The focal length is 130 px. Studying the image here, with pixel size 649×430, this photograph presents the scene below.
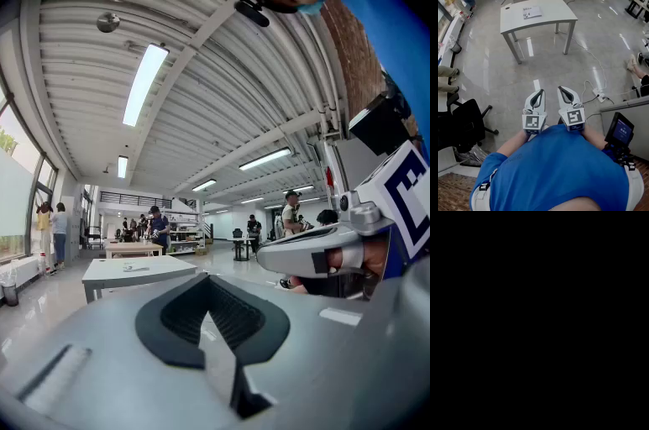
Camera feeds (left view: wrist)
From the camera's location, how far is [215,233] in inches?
262.61

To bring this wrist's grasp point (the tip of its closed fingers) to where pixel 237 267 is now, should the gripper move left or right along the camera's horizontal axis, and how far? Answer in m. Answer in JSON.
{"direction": "right", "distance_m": 0.682}

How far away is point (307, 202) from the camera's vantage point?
5644 millimetres

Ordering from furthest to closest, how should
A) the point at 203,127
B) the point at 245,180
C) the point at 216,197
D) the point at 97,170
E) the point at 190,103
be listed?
the point at 216,197 > the point at 245,180 > the point at 97,170 > the point at 203,127 > the point at 190,103

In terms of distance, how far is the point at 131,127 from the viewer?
1745 mm

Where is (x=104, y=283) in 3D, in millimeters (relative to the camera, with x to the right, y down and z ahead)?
(-637, 408, 533)

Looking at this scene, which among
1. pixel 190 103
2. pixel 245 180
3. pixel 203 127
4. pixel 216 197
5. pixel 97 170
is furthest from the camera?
pixel 216 197

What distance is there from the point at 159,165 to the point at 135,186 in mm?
1956

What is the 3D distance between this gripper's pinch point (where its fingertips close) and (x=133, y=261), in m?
1.208

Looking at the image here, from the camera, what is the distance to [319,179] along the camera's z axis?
4.353 metres

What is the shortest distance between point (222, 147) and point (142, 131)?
5.572 feet

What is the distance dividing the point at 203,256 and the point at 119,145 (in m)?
4.524

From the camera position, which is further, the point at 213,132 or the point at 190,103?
the point at 213,132

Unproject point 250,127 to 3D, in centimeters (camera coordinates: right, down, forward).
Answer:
(69.0, -164.0, 205.3)

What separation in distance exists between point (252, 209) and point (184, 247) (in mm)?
3744

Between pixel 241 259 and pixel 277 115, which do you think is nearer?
pixel 277 115

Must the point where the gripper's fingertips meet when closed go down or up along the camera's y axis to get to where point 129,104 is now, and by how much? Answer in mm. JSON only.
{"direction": "up", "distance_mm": 1411}

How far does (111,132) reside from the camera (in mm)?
1715

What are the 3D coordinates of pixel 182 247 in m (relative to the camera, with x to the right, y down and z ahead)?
(-1.404, 1.390, 5.188)

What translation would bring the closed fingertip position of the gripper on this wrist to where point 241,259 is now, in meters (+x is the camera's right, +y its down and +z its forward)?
(0.927, 1.510, 4.129)

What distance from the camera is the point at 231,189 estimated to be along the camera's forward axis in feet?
17.748

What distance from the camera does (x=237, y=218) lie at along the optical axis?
6348 millimetres

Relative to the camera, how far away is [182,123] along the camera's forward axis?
1.878 m

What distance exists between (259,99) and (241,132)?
0.776 m

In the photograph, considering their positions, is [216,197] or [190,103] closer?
[190,103]

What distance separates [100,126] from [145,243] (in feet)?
8.242

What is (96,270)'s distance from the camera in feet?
2.056
